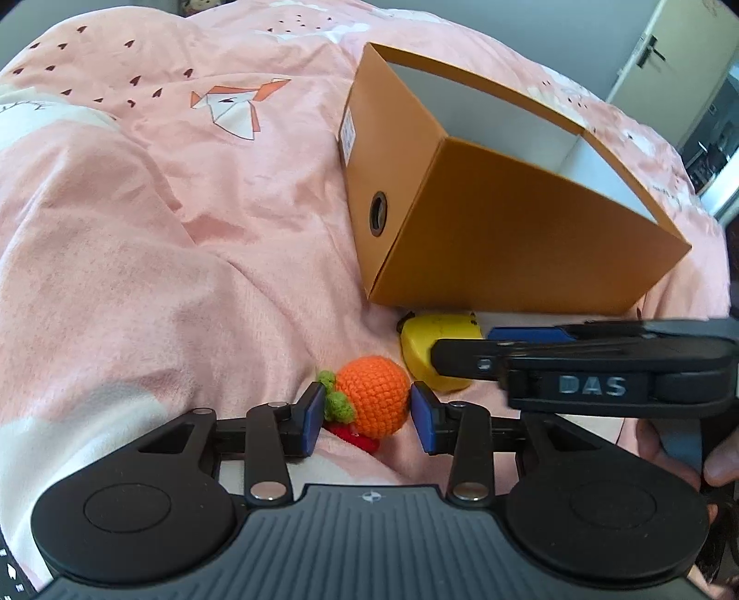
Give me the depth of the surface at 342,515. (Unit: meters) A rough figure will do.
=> roughly 0.06 meters
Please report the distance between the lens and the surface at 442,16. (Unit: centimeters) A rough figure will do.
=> roughly 136 centimeters
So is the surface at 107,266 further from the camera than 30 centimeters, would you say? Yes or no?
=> no
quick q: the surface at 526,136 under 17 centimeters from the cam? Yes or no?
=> no
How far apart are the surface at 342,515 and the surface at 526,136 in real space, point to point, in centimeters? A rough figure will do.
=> roughly 44 centimeters
